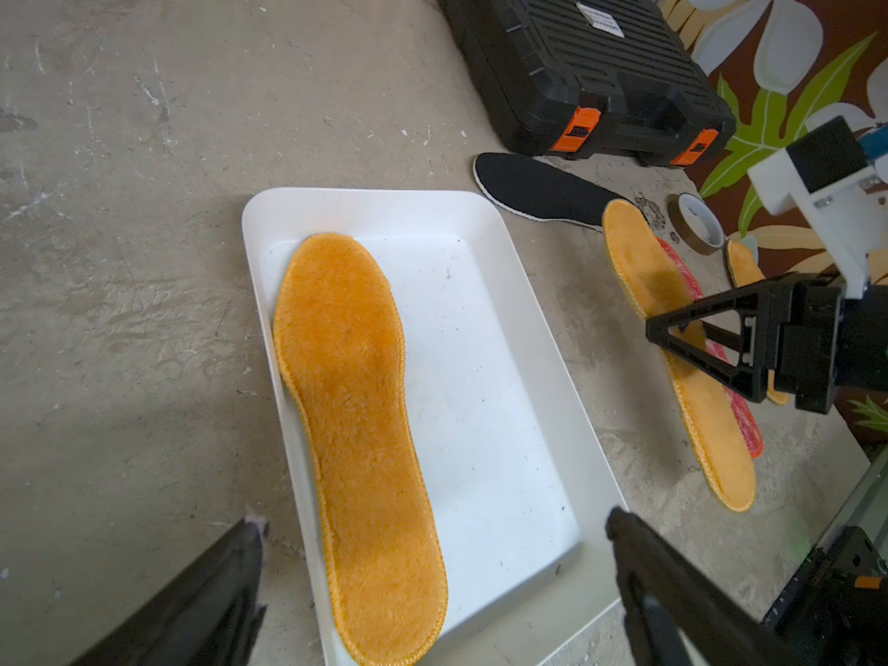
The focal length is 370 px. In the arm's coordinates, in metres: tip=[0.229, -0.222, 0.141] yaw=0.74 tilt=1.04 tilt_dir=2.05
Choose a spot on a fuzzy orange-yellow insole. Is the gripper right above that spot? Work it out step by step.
Fuzzy orange-yellow insole: pixel (339, 334)
Spot straight below the gripper: (350, 544)
Error right in the picture ≈ -0.021 m
Error up in the picture ≈ 0.107 m
Picture right, in the arm's axes = (cos(yaw), sin(yaw)) = (cos(0.74), sin(0.74)) = (0.738, 0.674)
Picture up, in the arm's axes = (-sin(yaw), cos(yaw)) = (-0.674, 0.738)
Move = error right × picture right + error up × picture up = -0.021 × (0.738, 0.674) + 0.107 × (-0.674, 0.738) = (-0.088, 0.065) m
New position = tip + move = (0.229, -0.222) + (-0.088, 0.065) = (0.141, -0.157) m
Length of the move = √((-0.088)² + 0.065²) = 0.109 m
Lined up (within 0.02 m)? 0.109 ≥ 0.02, so no
